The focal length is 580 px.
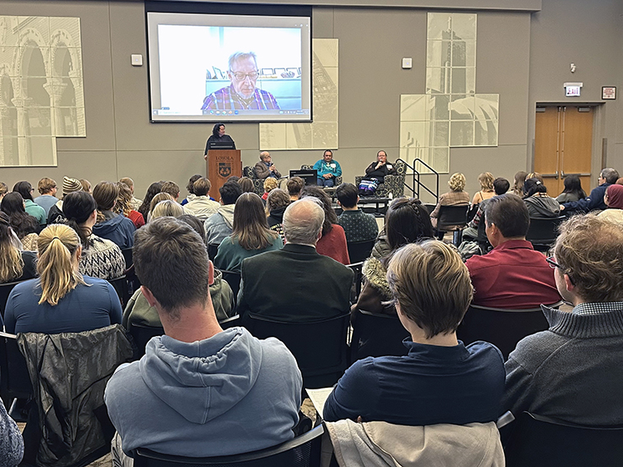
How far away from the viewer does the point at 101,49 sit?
1029cm

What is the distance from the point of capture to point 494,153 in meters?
12.5

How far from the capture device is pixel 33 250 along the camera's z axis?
364 cm

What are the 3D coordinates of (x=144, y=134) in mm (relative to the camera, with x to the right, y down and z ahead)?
(-3122, -1849, 10662)

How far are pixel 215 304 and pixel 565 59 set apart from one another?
12.6m

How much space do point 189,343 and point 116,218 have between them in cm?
318

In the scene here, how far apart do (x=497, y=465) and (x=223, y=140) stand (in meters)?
9.53

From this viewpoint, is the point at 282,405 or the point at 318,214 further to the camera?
the point at 318,214

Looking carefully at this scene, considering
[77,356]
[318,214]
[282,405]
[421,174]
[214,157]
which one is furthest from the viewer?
[421,174]

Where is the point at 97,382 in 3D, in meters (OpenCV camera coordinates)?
(-0.84, 0.58, 2.22)

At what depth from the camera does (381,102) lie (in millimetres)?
11808

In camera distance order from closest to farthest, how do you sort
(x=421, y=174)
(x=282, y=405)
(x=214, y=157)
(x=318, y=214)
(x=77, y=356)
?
1. (x=282, y=405)
2. (x=77, y=356)
3. (x=318, y=214)
4. (x=214, y=157)
5. (x=421, y=174)

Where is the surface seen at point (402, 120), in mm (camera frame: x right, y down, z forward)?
(1851, -2312, 11950)

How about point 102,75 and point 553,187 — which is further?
point 553,187

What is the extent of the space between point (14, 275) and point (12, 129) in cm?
827

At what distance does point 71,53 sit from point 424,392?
415 inches

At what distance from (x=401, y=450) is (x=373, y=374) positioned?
18cm

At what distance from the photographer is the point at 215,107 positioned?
1089cm

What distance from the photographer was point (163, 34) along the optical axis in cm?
1047

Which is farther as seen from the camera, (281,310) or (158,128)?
(158,128)

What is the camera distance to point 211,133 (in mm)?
10957

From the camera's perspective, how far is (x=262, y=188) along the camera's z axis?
10092 millimetres

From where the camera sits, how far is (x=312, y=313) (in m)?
2.56
